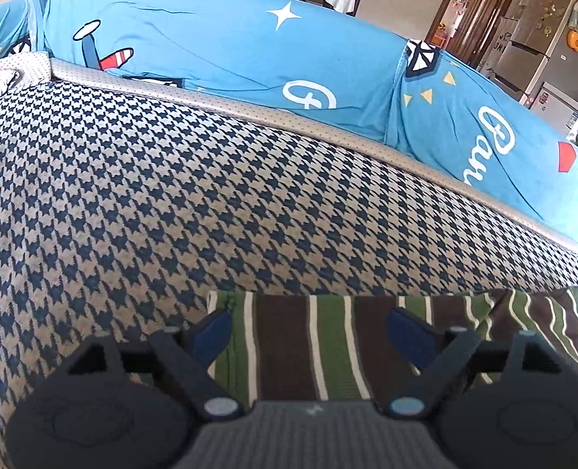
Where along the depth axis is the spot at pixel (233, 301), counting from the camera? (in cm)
From the lens, the spot at pixel (233, 301) is about 21.1 centimeters away.
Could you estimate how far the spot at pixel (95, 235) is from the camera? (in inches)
The spot at pixel (95, 235) lies at roughly 9.2 inches from the camera.
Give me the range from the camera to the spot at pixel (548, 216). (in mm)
The spot at pixel (548, 216) is at a depth of 440 millimeters.
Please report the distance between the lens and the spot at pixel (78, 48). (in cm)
The spot at pixel (78, 48) appears at a camera distance of 39.4 centimeters.
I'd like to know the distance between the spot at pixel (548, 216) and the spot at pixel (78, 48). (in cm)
The real-world distance between the spot at pixel (548, 216) and the spot at pixel (78, 48) is approximately 91.3 centimeters.
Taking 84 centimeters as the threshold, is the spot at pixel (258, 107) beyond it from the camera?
Nope
